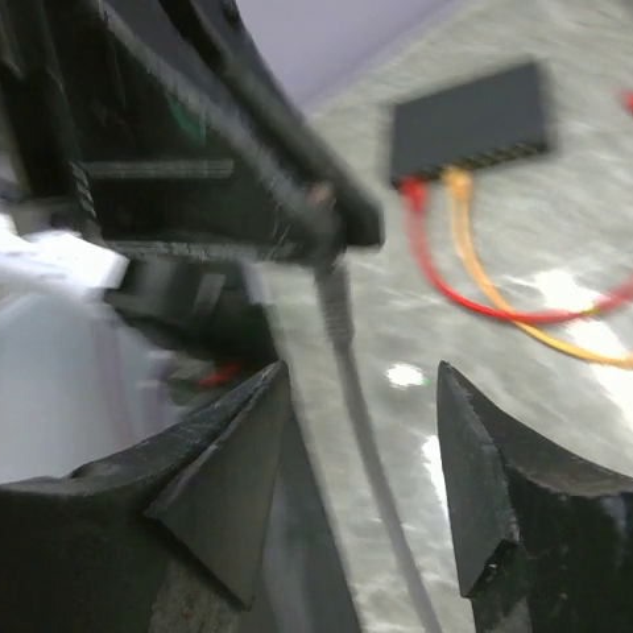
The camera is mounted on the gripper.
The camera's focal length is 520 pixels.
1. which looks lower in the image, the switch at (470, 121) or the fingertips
the fingertips
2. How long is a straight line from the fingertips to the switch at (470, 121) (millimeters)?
402 mm
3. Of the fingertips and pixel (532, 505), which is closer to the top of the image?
the fingertips
